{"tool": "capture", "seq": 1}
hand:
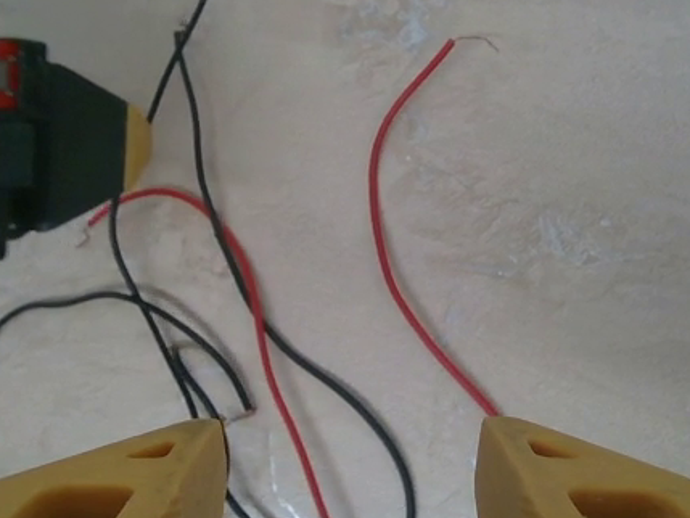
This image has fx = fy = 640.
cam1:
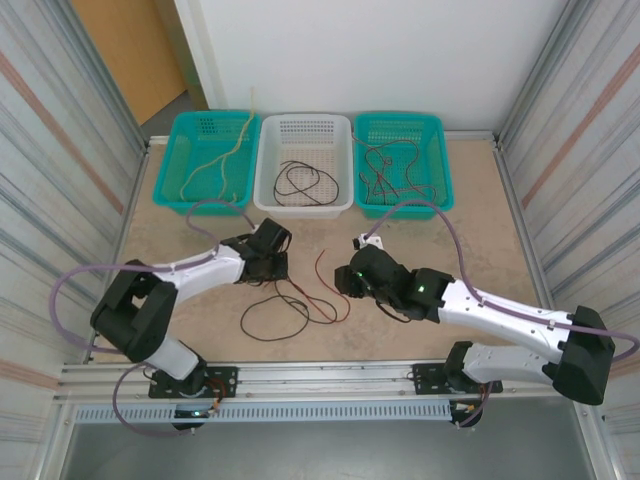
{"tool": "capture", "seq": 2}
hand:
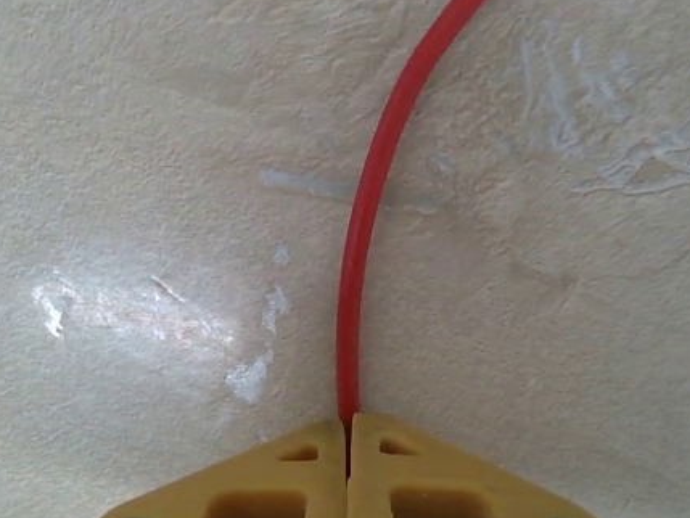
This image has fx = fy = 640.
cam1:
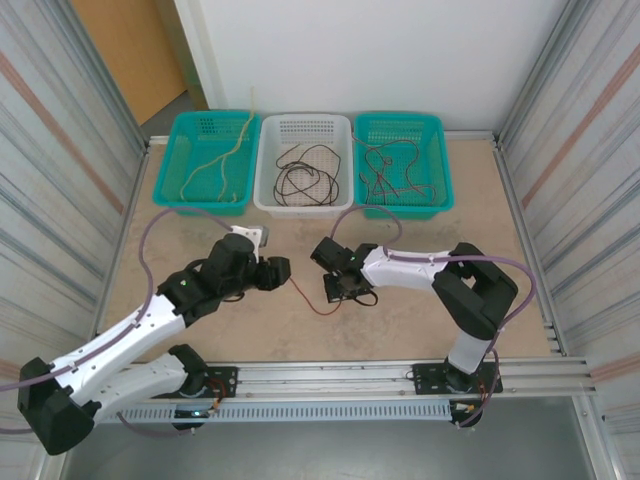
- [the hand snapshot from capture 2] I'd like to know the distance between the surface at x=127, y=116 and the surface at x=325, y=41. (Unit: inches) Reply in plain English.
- The distance is about 1.1 in.
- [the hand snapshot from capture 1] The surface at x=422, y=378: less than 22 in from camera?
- Yes
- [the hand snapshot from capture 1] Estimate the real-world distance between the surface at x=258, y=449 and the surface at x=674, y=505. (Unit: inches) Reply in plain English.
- Somewhere around 8.1 in.
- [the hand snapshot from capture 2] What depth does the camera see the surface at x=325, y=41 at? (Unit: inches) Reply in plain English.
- I'd say 3.2 in.
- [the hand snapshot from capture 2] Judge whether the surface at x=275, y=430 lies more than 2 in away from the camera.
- Yes
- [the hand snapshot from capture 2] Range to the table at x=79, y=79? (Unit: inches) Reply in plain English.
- 3.4 in or so.
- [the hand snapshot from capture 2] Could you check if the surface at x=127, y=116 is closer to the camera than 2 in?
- No
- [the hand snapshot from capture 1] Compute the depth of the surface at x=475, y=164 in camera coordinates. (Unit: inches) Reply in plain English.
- Around 9.7 in.
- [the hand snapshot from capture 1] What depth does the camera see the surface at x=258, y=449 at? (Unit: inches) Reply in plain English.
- Close to 10.1 in.
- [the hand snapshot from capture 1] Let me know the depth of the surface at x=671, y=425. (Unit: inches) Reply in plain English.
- 8.1 in from the camera.
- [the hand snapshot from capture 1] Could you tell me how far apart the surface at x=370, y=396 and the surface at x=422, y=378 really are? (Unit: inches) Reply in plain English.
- It comes to 0.8 in.
